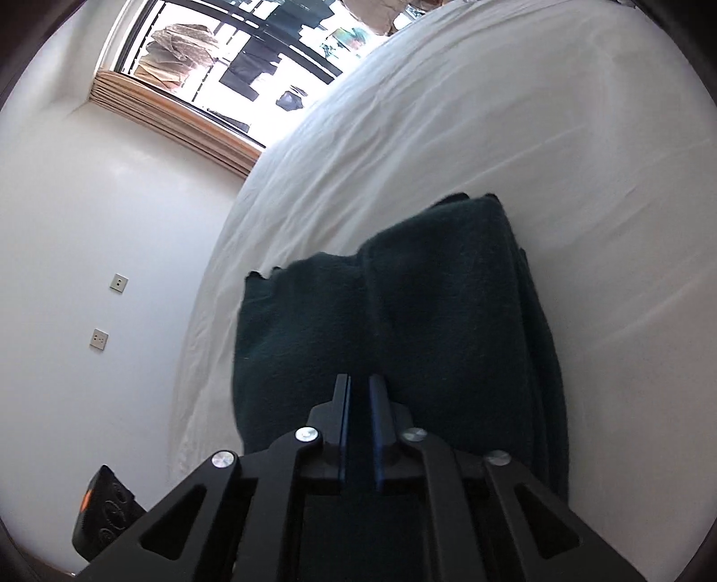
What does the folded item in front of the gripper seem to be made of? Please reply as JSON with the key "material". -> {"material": "fabric"}
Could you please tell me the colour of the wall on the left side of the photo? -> White or pale grey
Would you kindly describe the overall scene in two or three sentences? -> A two-jawed black gripper is positioned over a dark, folded piece of cloth lying on a pale, wrinkled sheet. To the left is a plain wall with two small square fittings, and near the top is a bright window with laundry hanging outside. The view is tilted, with dark curved edges at the corners.
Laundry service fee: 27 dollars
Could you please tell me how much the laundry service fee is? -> The laundry service fee is 27 dollars.
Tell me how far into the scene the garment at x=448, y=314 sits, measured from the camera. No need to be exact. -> I'd say 110 millimeters.
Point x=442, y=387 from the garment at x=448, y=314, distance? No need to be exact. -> Close to 30 millimeters.
